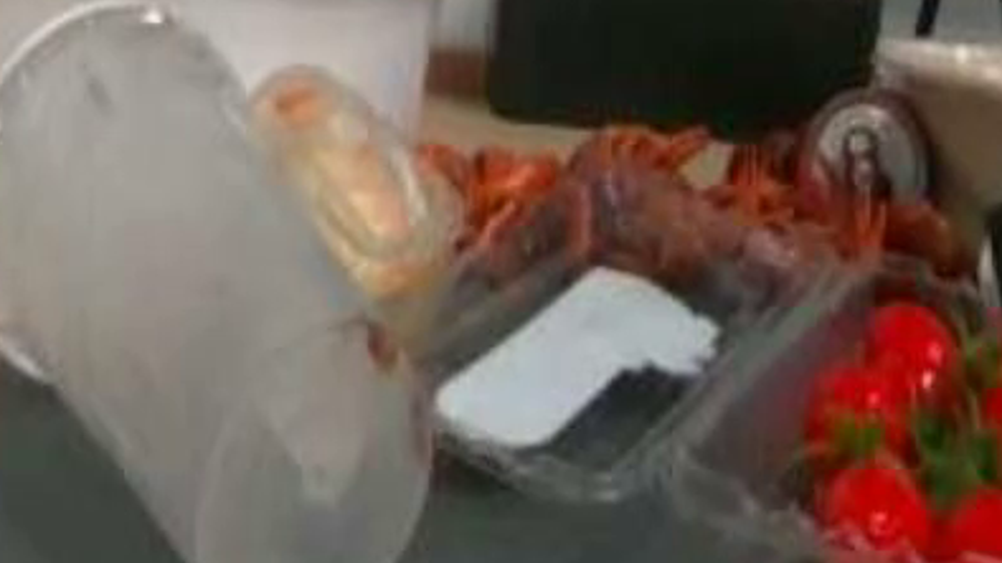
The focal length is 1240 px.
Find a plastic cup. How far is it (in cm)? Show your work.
Position in the image: (153, 262)
Endpoints: (66, 401), (325, 246)
Size in pixels = sqrt((325 - 66)^2 + (401 - 246)^2) = 302 px
Physical size: about 6.8 cm
Depth = focal length * physical size / size in pixels = 1240 * 6.8 / 302 = 27.9 cm
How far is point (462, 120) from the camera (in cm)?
74.4
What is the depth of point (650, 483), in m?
0.279
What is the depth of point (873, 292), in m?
0.404
